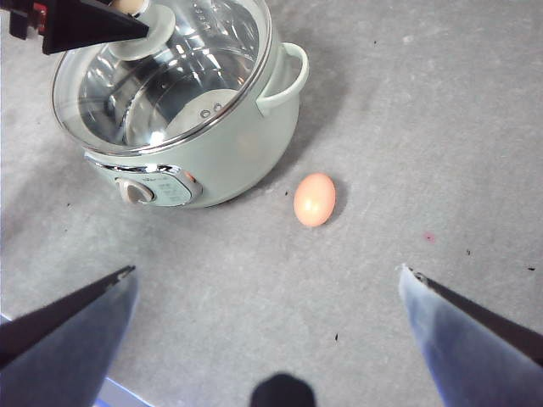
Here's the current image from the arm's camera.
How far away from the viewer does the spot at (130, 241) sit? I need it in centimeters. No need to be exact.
~46 cm
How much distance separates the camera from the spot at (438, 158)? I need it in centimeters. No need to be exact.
~41 cm
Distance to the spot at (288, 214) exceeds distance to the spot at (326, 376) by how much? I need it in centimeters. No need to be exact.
~8 cm
